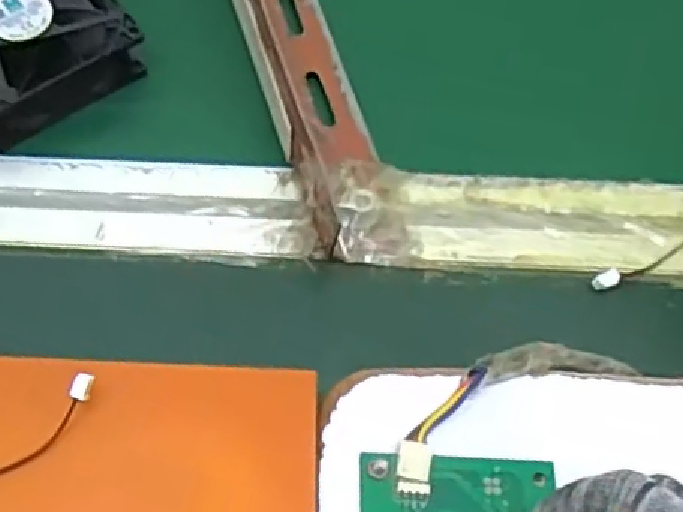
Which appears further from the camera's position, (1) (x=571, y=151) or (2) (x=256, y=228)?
(1) (x=571, y=151)

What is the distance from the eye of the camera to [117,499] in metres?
0.268

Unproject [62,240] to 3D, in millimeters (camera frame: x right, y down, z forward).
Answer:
(-114, -6, 338)

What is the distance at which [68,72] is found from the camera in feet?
1.150

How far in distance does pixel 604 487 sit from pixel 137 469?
14.2 cm

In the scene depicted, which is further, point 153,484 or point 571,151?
point 571,151

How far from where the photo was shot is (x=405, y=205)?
0.359 metres

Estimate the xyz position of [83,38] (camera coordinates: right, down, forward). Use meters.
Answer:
(-0.112, -0.094, 0.367)

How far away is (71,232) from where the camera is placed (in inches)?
13.33

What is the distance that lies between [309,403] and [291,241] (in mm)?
78

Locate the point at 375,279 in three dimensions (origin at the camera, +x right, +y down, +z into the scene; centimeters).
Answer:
(1.2, 1.0, 35.0)

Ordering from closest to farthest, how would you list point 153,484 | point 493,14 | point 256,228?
1. point 153,484
2. point 256,228
3. point 493,14

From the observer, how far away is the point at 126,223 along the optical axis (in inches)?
13.61

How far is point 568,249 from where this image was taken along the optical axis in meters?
0.364

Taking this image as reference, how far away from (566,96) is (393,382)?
0.338 m

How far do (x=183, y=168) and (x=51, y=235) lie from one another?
0.062 metres

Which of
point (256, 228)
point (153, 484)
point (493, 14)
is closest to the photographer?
point (153, 484)

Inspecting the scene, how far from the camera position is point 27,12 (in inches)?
14.13

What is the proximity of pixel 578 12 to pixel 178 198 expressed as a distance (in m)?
0.334

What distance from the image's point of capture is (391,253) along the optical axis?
35.3 centimetres

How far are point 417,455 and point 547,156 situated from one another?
1.137 ft

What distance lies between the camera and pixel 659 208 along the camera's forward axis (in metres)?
0.377
